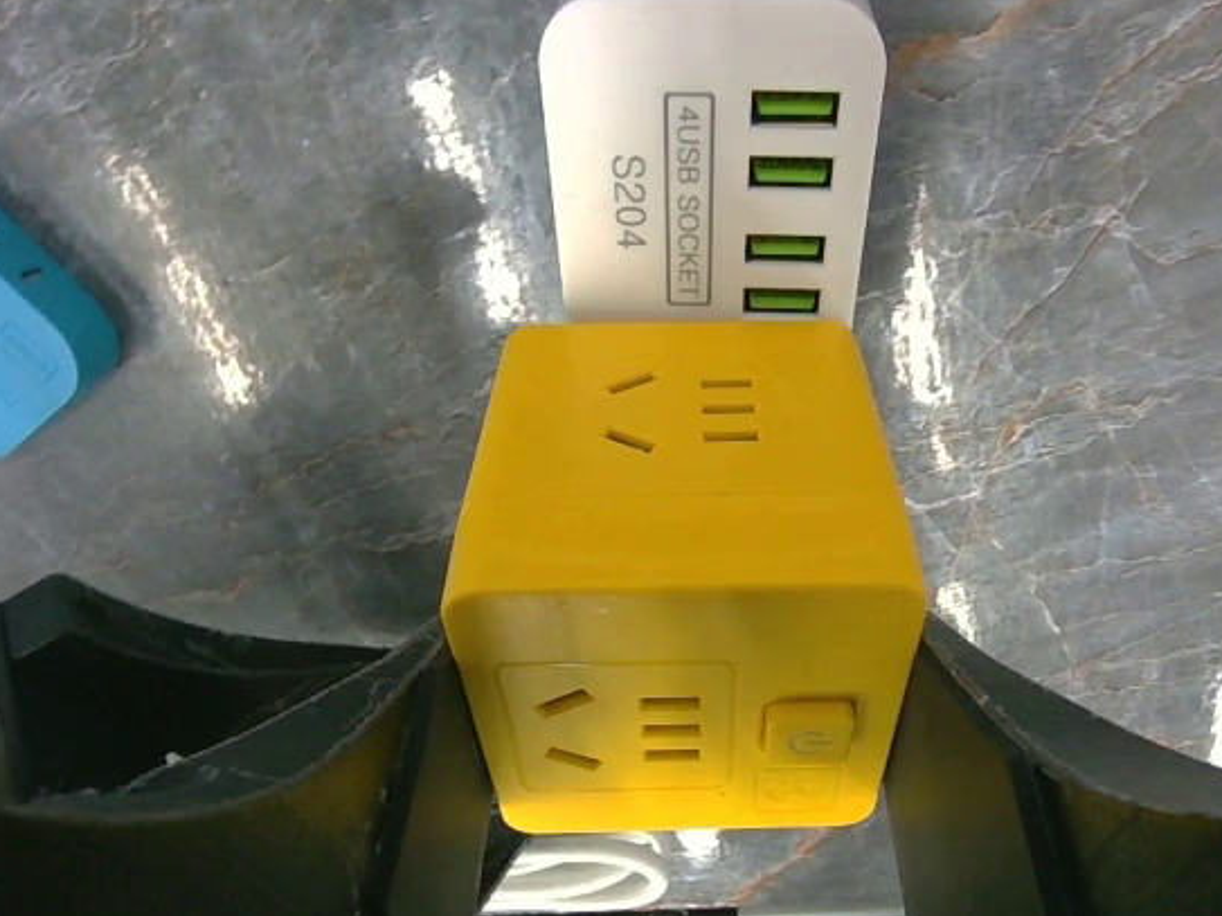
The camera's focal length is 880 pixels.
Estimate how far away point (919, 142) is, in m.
0.181
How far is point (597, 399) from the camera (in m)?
0.131
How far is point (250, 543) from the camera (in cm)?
25.4
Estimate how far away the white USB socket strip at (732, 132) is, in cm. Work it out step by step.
Physical span ≈ 5.0 cm
Edge pixels: (546, 130), (877, 135)
Span in pixels = √((877 − 546)² + (135 − 130)²) = 331 px
Depth = focal length × physical span / span in pixels = 880 × 5.0 / 331 = 13.3 cm
